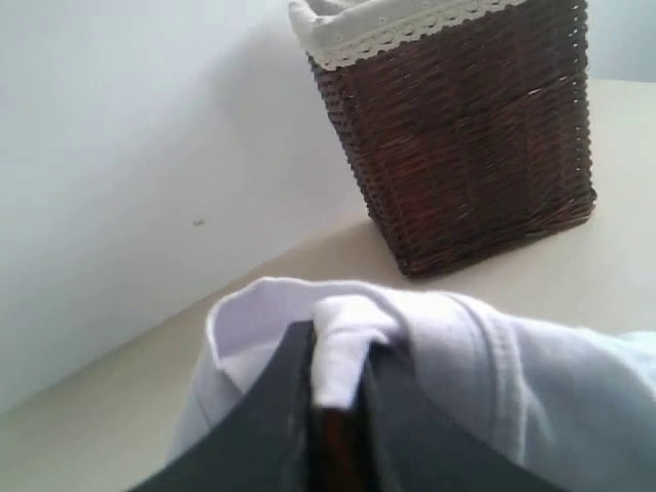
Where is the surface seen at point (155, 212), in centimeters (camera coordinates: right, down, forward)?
(-24.8, -1.5, 73.4)

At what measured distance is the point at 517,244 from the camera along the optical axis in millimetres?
683

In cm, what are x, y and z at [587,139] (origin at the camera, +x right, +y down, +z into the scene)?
(32.1, -10.2, 62.6)

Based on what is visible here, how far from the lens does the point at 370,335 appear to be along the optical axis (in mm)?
105

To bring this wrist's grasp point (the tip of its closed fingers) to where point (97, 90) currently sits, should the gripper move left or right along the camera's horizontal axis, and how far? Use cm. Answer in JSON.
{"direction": "left", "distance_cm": 29.2}

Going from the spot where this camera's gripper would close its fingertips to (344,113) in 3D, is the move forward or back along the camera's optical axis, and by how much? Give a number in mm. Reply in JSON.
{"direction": "forward", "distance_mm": 462}

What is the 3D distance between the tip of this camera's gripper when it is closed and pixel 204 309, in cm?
70.9

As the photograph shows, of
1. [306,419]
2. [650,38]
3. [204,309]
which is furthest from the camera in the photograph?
[650,38]

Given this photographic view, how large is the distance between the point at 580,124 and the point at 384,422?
63.2 cm

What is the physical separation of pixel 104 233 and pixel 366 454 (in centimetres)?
71.5

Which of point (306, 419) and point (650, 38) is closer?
point (306, 419)

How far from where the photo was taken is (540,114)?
23.48 inches

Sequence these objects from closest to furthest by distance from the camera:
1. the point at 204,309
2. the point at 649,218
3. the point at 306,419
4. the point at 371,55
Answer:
the point at 306,419 < the point at 371,55 < the point at 649,218 < the point at 204,309

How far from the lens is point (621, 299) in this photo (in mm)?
548

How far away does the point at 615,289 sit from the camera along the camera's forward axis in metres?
0.564

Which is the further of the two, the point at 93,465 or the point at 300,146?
the point at 300,146

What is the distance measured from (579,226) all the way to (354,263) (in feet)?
1.032

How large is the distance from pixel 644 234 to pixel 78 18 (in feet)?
2.408

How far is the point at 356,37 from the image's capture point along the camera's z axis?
0.523 m

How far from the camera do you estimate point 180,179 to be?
737 mm

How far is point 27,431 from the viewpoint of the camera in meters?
0.677

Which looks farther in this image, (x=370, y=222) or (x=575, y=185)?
(x=370, y=222)

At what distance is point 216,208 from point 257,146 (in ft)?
0.380

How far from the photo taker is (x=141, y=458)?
0.573m

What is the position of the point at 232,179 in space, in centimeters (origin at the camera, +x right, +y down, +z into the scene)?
(-14.5, -6.7, 77.7)

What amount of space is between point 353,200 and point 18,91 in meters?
0.527

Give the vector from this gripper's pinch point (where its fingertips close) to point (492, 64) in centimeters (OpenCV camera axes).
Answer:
(18.1, -20.7, 43.9)
